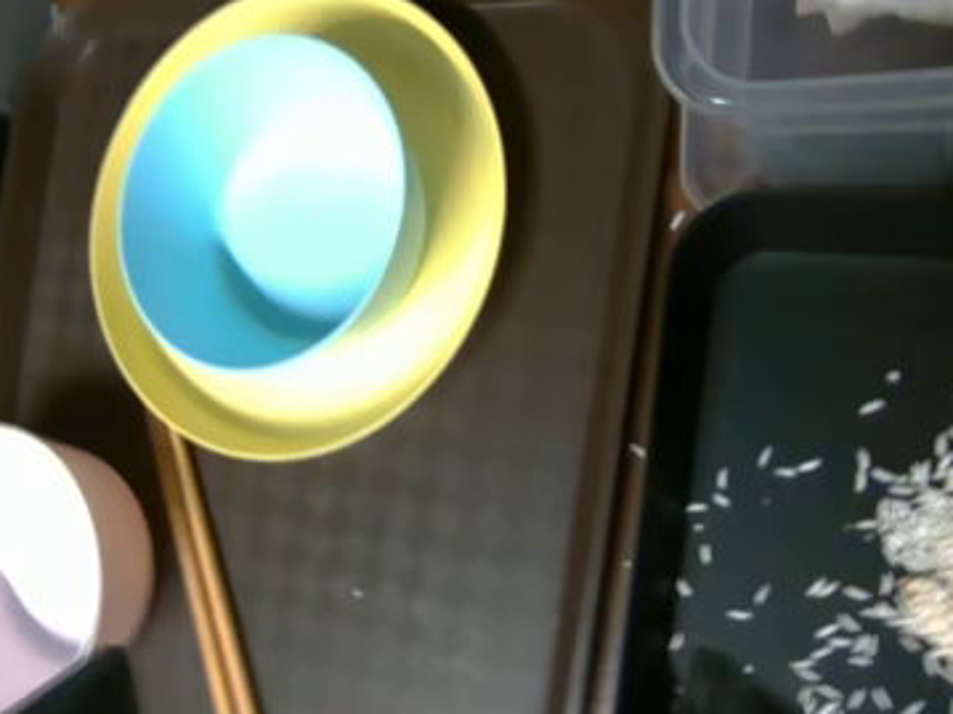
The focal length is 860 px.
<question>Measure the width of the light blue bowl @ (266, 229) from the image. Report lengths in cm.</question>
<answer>11.3 centimeters</answer>
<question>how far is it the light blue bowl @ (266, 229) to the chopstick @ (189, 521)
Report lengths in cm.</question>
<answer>12.6 centimeters</answer>
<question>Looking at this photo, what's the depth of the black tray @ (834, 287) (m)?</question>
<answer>0.267 meters</answer>
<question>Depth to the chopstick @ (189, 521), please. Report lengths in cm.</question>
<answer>36.4 centimeters</answer>
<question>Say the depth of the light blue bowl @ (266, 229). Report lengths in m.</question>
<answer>0.348 meters</answer>
